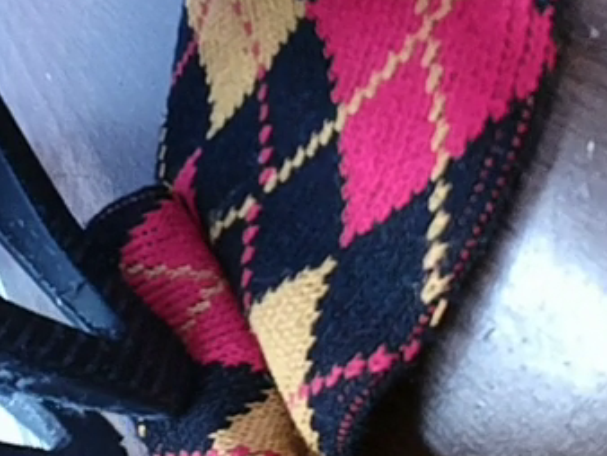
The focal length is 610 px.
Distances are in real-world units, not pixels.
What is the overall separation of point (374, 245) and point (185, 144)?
0.156 feet

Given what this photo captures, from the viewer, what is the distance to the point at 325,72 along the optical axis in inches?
3.19

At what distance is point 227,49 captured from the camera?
0.097m

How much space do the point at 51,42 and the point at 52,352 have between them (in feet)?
0.436

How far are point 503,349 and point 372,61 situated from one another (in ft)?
0.128

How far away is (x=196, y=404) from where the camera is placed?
0.092 m

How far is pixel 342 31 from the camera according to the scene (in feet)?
0.254

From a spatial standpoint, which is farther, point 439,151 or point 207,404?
point 207,404

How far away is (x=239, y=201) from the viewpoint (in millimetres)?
97

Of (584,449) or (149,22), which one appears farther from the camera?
(149,22)

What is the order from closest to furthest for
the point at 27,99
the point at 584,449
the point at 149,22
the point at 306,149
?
the point at 584,449 < the point at 306,149 < the point at 149,22 < the point at 27,99

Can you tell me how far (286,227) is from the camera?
0.293ft

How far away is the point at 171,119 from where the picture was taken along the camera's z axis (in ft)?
0.370

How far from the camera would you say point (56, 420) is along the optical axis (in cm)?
11.0

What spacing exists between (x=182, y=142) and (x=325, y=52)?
1.59 inches

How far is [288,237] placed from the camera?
8.9 centimetres

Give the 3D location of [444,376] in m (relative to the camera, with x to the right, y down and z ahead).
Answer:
(0.019, 0.020, 0.079)

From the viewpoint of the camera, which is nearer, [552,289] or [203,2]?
[552,289]

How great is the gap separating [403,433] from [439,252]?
0.103 feet

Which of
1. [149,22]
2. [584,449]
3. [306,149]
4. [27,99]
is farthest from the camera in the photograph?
[27,99]

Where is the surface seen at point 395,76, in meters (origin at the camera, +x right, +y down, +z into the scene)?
(0.011, -0.018, 0.072)

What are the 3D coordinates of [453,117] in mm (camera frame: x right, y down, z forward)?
(17, -12, 66)

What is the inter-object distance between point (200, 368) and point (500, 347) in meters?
0.048
